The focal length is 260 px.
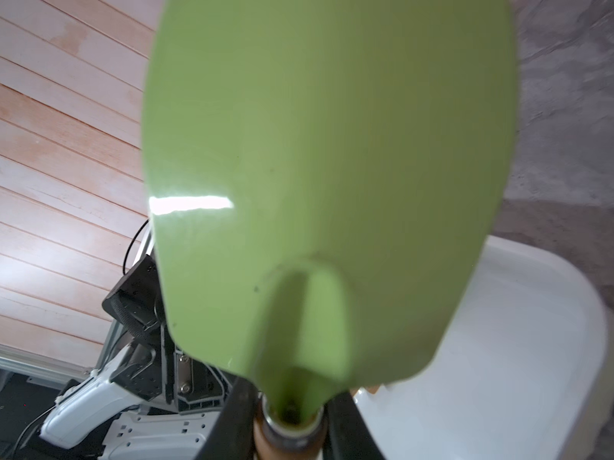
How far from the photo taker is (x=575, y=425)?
0.466 ft

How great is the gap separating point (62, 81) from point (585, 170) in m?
0.871

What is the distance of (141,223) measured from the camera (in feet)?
1.988

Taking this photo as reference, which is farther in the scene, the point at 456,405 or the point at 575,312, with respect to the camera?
the point at 456,405

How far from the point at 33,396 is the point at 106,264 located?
39.8 cm

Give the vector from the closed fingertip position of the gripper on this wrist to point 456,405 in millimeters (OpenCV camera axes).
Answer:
(152, 113, 171)

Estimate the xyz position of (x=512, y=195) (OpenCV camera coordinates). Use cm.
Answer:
(22.1, -3.5, 29.1)

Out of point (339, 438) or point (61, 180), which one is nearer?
point (339, 438)

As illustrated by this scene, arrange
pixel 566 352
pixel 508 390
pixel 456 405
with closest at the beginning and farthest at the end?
pixel 566 352 < pixel 508 390 < pixel 456 405

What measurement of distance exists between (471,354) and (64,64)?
868 mm

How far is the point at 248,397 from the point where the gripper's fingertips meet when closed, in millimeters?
26

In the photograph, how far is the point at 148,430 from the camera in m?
0.376

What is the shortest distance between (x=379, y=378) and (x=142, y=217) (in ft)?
2.252

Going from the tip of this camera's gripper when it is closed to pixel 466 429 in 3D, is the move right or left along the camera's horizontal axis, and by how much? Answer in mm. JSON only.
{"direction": "right", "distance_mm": 153}

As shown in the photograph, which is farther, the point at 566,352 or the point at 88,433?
the point at 88,433

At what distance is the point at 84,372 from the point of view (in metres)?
0.625

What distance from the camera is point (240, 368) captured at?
2.61 inches

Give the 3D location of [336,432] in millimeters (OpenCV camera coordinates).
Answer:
(7, 46, 64)

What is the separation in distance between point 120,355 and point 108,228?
0.416 m

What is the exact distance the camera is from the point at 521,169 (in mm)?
292

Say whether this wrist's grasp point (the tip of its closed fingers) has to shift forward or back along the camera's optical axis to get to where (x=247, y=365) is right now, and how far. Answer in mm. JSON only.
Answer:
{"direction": "back", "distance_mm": 30}

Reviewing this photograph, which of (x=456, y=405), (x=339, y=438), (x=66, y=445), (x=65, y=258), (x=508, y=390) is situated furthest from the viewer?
(x=65, y=258)

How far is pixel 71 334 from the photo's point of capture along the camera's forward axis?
61.1 centimetres

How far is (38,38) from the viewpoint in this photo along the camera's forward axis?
507mm

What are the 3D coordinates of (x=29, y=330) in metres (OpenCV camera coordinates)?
(-0.680, 0.231, 0.590)

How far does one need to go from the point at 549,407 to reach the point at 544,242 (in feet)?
0.415

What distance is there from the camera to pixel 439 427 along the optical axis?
27.3 centimetres
